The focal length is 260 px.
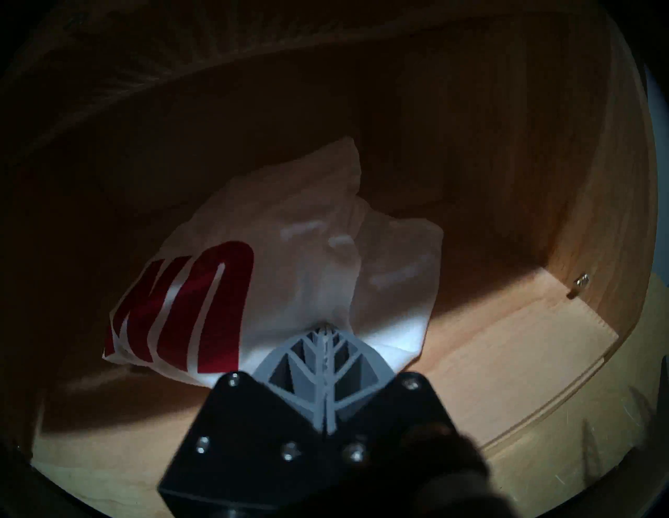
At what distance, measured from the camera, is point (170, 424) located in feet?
0.362

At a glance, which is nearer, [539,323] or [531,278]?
[539,323]

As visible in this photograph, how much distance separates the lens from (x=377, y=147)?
32.5 centimetres

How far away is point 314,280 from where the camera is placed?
0.394ft

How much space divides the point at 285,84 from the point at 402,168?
0.176 m

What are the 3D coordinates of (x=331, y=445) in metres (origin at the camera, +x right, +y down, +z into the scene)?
(0.000, 0.042, 0.053)

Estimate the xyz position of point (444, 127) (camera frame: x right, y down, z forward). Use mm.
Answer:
(95, -108, 200)

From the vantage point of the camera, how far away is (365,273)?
0.153 meters

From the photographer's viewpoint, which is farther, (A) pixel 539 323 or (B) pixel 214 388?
(A) pixel 539 323

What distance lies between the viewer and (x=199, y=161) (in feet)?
1.030

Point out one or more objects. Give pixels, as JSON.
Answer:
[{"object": "shirt", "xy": [290, 259]}]

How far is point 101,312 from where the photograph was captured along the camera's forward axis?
18.6 cm

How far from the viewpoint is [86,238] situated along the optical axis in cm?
24.9

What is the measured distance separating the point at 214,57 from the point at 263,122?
0.168 meters

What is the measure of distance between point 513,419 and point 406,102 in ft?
0.864

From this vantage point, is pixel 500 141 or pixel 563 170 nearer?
pixel 563 170

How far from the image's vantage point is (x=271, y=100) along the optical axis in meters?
0.299

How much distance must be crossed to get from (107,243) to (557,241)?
17.42 inches
